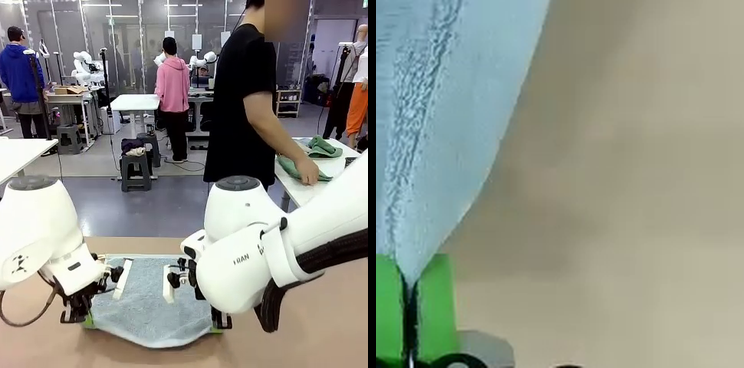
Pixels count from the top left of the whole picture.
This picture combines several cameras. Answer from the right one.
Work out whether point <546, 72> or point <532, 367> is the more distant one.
Point <532, 367>
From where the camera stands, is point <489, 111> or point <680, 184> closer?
Point <489, 111>
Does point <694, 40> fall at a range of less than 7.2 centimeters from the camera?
No
